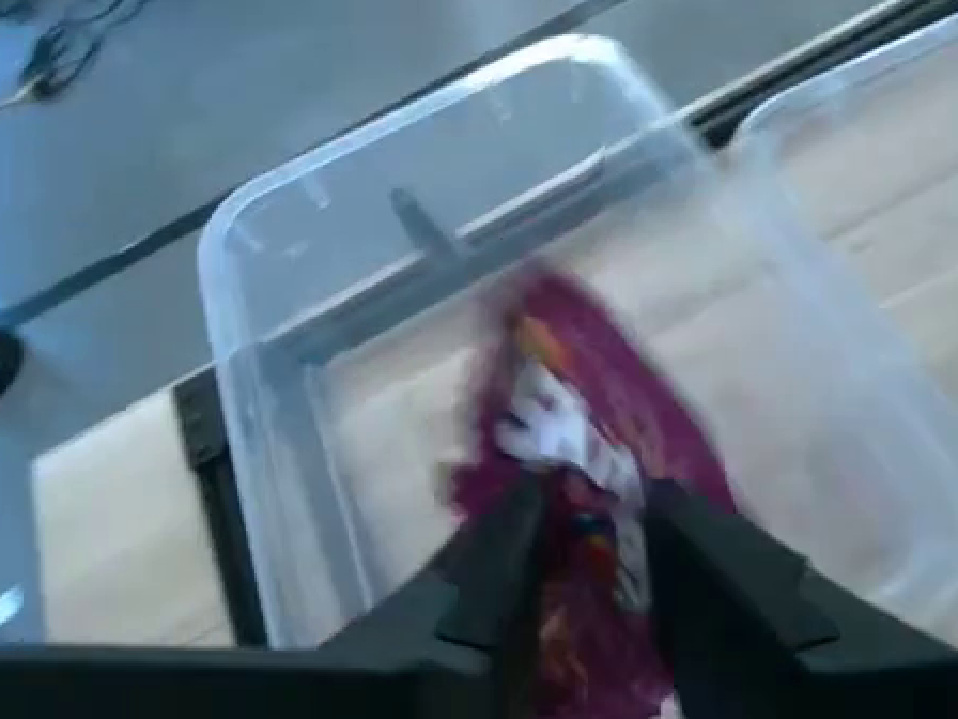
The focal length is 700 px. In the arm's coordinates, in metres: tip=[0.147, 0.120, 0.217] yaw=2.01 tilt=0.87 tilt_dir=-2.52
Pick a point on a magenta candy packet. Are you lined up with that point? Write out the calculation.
Magenta candy packet: at (580, 463)
Spot straight below the gripper: (605, 512)
Error right in the picture: about -0.001 m
Error up in the picture: about 0.004 m
Picture right, in the arm's axes = (cos(yaw), sin(yaw)) = (cos(2.01), sin(2.01)) = (-0.425, 0.905)
Picture up, in the arm's axes = (-sin(yaw), cos(yaw)) = (-0.905, -0.425)
Move = error right * picture right + error up * picture up = -0.001 * (-0.425, 0.905) + 0.004 * (-0.905, -0.425) = (-0.003, -0.003) m
New position = tip + move = (0.147, 0.120) + (-0.003, -0.003) = (0.144, 0.117) m
Distance to move = sqrt((-0.003)^2 + (-0.003)^2) = 0.004 m
Lined up (within 0.02 m)? 0.004 < 0.02, so yes
